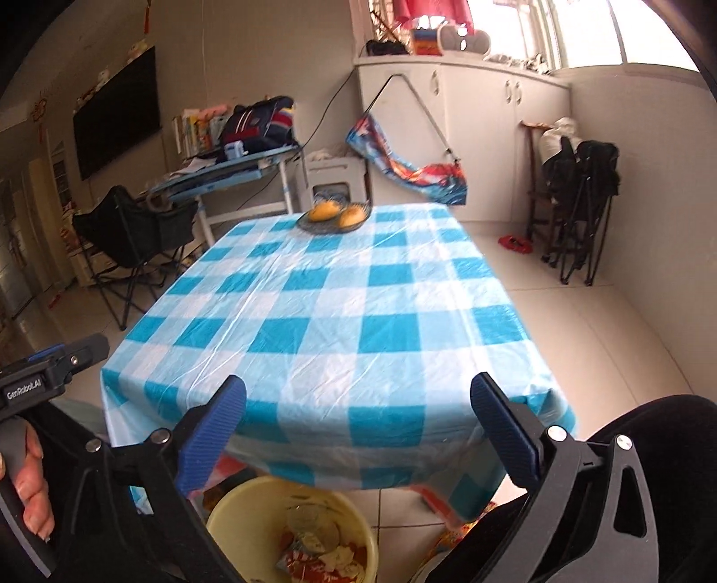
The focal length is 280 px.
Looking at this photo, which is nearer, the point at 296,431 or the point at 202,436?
the point at 202,436

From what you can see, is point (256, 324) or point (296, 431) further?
point (256, 324)

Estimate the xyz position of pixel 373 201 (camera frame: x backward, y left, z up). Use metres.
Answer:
(-1.364, -0.077, 0.517)

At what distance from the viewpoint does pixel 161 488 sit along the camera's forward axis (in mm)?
42

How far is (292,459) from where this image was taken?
23.6 centimetres

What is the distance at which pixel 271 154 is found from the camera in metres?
1.004

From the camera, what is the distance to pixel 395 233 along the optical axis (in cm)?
44.5

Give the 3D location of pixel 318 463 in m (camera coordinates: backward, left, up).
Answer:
(-0.235, 0.039, -0.159)

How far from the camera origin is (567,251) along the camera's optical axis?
1063 mm

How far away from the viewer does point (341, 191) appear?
1343 millimetres

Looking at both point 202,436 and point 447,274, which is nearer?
point 202,436

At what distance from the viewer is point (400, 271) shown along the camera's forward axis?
1.122ft

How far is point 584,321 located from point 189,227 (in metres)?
1.732

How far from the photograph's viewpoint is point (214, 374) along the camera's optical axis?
22.4 cm

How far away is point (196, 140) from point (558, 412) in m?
1.848

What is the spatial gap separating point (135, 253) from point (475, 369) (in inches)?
45.51

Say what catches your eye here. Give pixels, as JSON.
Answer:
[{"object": "wrappers", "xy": [312, 568]}]

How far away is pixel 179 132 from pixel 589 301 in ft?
7.563
